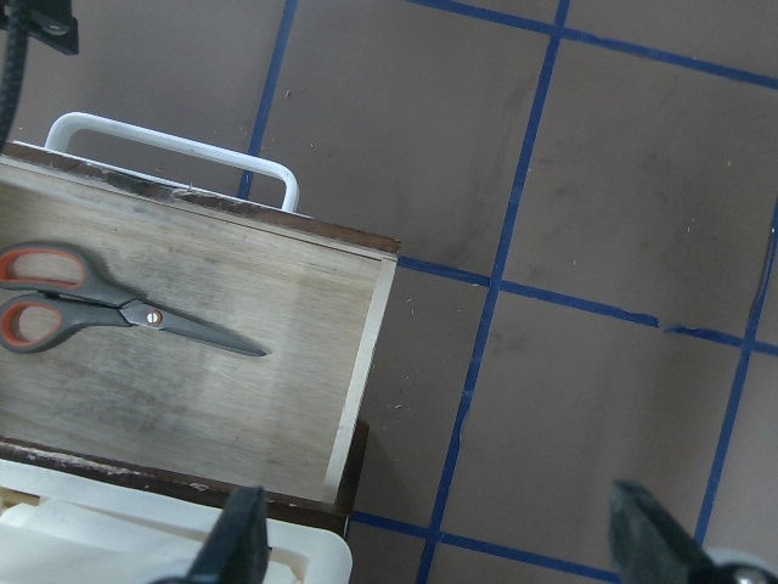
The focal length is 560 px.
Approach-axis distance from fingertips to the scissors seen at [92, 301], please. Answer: About 231 millimeters.
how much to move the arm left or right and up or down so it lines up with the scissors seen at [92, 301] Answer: Move the gripper 220 millimeters to the left and 29 millimeters up.
